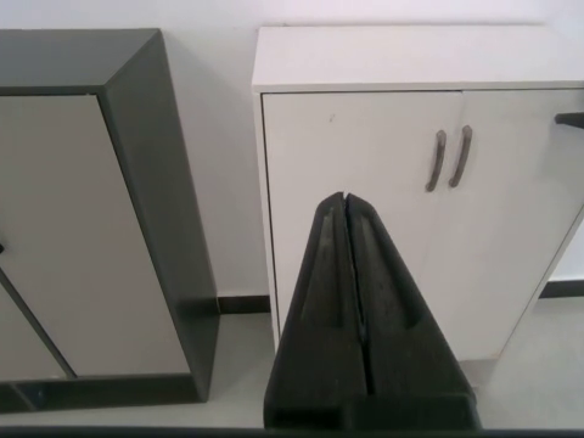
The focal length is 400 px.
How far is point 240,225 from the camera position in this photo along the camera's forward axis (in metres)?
0.94

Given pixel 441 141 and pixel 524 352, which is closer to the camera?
pixel 441 141

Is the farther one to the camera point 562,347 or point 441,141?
point 562,347

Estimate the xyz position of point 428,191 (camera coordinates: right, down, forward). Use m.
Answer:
(0.185, -0.037, 0.541)

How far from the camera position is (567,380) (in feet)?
3.10

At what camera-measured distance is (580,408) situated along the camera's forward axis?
0.90 meters

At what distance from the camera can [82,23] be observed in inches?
26.22

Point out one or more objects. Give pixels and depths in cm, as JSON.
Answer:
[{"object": "cabinet", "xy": [349, 134], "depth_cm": 48.9}]

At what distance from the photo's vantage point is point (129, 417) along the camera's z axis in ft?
2.95

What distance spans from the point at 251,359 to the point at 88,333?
1.344ft

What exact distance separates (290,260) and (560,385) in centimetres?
79.8

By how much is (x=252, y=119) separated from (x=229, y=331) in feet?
1.90

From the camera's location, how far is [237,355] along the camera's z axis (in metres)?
1.03

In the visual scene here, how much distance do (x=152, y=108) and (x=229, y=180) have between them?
270 millimetres

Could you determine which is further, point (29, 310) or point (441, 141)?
point (29, 310)

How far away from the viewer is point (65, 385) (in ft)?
3.02

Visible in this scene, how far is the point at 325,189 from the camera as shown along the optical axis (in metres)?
0.54

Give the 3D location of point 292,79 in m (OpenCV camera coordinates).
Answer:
(0.000, -0.157, 0.457)
